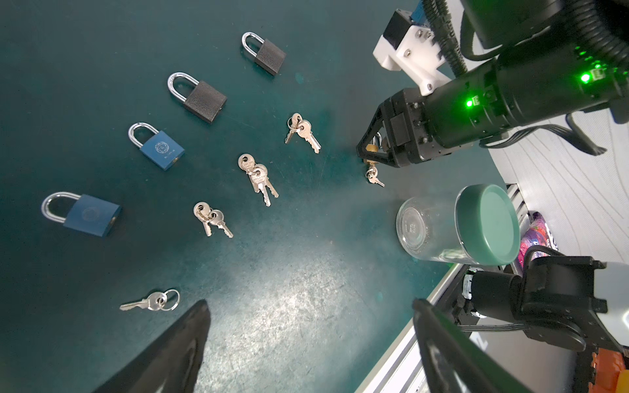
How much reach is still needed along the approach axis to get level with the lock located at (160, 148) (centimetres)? The approach depth from the fingertips to the lock located at (160, 148) is about 13 cm.
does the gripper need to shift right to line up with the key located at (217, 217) No
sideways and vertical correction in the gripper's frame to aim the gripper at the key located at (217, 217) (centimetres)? The alignment correction needed for the key located at (217, 217) in the gripper frame is 9 cm left and 3 cm down.
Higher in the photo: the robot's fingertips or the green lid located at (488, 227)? The green lid located at (488, 227) is higher in the photo.
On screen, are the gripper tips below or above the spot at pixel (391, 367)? The gripper tips appear above the spot at pixel (391, 367) in the camera image.
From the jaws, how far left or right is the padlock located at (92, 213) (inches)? To line the gripper up with the padlock located at (92, 213), it needs to move 6 in left.
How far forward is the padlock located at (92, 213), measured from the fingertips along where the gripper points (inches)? Moving straight along its axis, the tool tip reaches the level of the padlock located at (92, 213) after 3 in.
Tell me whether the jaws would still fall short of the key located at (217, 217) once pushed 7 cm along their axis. Yes
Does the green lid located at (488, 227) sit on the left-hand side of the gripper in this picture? No
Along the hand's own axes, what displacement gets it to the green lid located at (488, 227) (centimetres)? The fingertips will meet the green lid located at (488, 227) after a gripper-frame move of 18 cm right, 4 cm down and 12 cm forward.
